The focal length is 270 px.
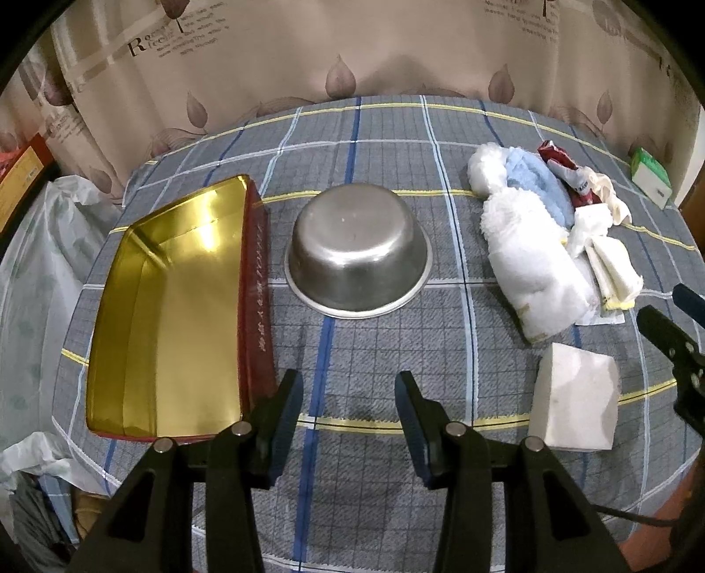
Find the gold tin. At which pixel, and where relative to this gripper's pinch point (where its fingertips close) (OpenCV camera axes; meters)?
(176, 309), offset (-0.171, -0.029, 0.101)

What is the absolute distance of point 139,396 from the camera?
0.190 m

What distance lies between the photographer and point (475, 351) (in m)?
0.177

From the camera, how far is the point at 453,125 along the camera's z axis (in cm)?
31.9

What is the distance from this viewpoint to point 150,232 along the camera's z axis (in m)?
0.257

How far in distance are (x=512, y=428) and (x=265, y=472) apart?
165 mm

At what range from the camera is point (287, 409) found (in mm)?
94

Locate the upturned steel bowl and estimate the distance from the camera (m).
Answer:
(359,251), 0.182 m

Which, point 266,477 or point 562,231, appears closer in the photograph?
point 266,477

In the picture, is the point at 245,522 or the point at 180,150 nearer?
the point at 245,522

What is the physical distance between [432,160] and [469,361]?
240 mm

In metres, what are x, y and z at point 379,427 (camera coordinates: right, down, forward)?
(0.021, 0.081, 0.163)

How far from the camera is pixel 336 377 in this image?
7.16 inches

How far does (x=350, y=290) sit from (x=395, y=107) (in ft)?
1.139

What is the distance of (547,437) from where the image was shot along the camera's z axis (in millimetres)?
116

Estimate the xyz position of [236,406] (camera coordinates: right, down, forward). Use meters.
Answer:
(-0.084, 0.077, 0.182)

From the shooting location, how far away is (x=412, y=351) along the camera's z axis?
18.4 cm

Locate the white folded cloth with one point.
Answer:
[577,401]

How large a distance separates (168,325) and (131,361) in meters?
0.061

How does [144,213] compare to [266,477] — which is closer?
[266,477]
